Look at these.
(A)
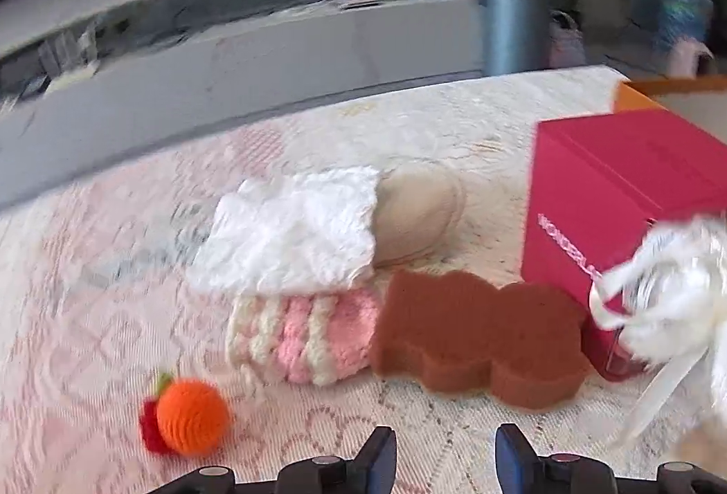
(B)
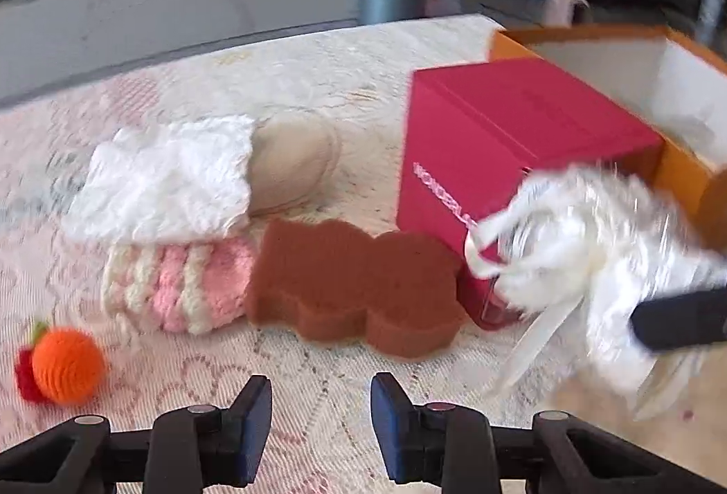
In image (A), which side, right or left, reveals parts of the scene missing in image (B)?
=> left
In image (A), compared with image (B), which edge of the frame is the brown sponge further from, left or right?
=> left
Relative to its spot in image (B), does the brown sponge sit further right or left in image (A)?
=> right
